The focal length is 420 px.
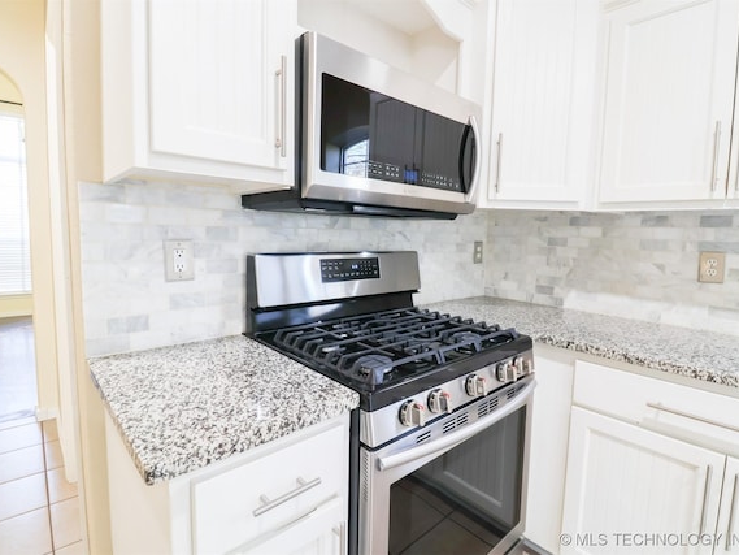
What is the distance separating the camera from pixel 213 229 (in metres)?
1.29

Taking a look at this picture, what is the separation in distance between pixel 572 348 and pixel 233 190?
47.6 inches

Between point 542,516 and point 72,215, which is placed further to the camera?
point 542,516

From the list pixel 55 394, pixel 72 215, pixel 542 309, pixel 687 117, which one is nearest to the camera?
pixel 72 215

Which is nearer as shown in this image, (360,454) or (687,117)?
(360,454)

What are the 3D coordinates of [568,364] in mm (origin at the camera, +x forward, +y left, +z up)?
(1406, -677, -296)

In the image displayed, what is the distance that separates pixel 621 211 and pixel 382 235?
36.1 inches

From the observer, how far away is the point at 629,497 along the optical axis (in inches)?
50.2

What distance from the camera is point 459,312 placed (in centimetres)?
184

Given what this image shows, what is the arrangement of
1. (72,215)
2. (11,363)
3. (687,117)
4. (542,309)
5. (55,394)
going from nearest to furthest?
(72,215) → (687,117) → (542,309) → (55,394) → (11,363)

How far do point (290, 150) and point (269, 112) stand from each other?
99 mm

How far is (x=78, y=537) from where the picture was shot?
173 cm

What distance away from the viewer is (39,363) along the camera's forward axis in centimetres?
261

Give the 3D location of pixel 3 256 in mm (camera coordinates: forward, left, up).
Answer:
(5596, 4781, 271)

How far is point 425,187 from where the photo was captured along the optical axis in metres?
1.37

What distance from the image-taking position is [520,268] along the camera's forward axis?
2.11m

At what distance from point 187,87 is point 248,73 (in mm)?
151

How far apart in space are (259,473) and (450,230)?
1502 mm

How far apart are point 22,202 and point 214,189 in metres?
5.93

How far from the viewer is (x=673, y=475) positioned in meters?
1.19

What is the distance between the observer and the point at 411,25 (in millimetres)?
1648

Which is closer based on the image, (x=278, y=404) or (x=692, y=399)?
(x=278, y=404)

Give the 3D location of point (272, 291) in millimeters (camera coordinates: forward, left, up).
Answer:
(1359, 313, -46)
